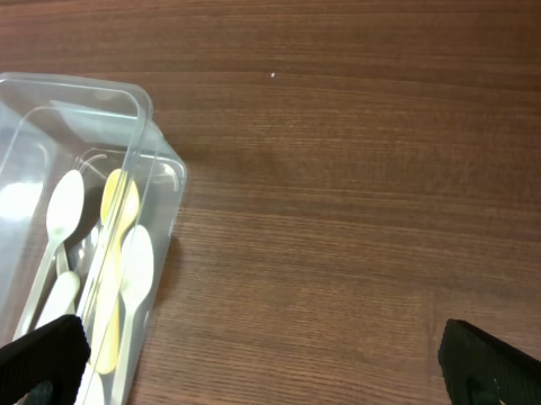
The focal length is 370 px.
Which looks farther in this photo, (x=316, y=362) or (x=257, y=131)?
(x=257, y=131)

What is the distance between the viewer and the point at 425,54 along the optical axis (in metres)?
0.313

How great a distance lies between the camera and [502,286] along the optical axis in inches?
10.02

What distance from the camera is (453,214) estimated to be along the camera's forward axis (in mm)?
272

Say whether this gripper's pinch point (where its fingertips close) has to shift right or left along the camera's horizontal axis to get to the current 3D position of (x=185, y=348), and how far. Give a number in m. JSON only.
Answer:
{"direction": "left", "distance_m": 0.062}

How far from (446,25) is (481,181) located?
144 mm

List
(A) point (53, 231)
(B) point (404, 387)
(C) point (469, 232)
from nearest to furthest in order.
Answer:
(B) point (404, 387) → (C) point (469, 232) → (A) point (53, 231)

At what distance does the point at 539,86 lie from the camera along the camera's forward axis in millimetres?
291

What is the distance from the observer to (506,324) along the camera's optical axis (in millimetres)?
248

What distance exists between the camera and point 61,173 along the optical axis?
1.080ft

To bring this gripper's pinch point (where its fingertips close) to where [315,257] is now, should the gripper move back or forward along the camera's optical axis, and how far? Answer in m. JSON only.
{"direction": "forward", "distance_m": 0.184}

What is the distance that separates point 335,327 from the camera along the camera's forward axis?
0.262 metres

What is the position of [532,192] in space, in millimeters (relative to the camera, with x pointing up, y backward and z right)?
(7, -269, 191)

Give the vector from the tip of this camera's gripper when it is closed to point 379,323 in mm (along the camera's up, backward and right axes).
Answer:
(-51, -164, 79)

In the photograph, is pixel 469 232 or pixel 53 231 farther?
pixel 53 231

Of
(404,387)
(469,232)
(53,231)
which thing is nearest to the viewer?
(404,387)

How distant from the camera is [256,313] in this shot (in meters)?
0.273

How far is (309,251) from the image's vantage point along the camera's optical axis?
0.280 m

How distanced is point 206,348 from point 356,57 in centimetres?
27.1

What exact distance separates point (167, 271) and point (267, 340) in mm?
96

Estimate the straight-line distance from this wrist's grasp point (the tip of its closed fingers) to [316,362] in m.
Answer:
0.184

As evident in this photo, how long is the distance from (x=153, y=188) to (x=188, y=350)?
136mm

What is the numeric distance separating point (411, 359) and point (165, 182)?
23.3 cm

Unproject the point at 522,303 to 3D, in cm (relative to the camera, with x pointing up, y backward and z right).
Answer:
(-6.9, -25.0, 17.1)

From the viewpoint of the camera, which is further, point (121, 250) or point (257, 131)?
point (257, 131)

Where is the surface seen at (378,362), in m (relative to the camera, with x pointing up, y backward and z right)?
(-0.111, -0.252, 0.074)

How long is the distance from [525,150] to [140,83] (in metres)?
0.334
